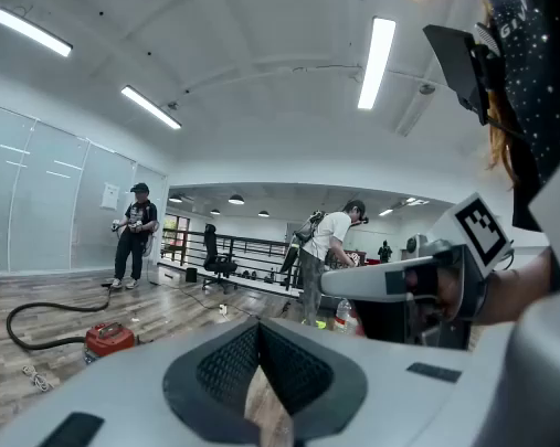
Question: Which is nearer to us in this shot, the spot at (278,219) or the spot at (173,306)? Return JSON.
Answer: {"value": "spot at (173,306)"}

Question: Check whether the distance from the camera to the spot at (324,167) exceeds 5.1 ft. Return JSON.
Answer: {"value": true}

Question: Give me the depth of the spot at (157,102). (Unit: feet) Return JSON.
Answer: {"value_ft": 8.5}

